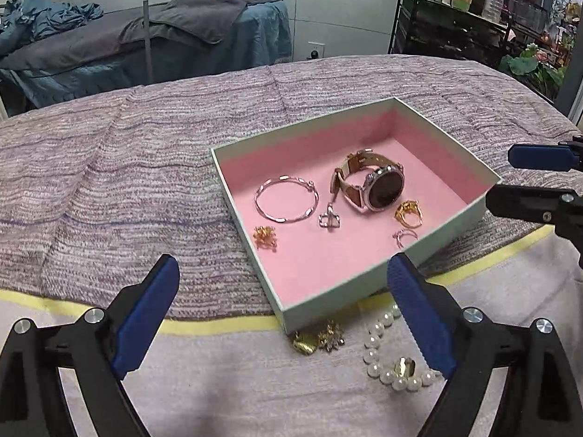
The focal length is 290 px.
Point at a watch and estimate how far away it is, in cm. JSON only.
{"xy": [381, 187], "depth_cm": 21.9}
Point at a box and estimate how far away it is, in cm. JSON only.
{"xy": [317, 271], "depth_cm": 19.7}
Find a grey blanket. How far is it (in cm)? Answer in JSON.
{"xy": [66, 200], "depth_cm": 22.9}
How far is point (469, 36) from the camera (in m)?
0.695
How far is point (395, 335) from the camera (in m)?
0.154
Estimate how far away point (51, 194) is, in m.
0.234
